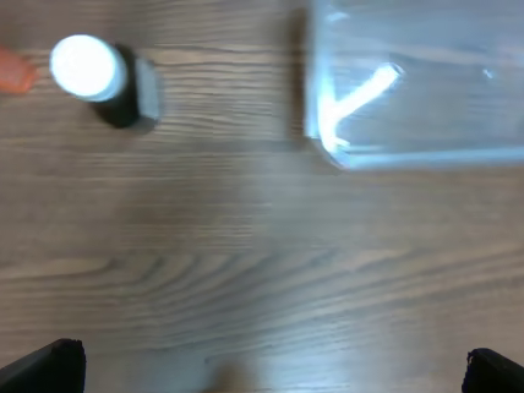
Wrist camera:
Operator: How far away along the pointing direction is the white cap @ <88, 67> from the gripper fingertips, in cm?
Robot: 13.7
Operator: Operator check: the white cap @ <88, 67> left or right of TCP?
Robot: left
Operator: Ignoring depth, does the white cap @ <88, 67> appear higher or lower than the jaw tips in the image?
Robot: higher
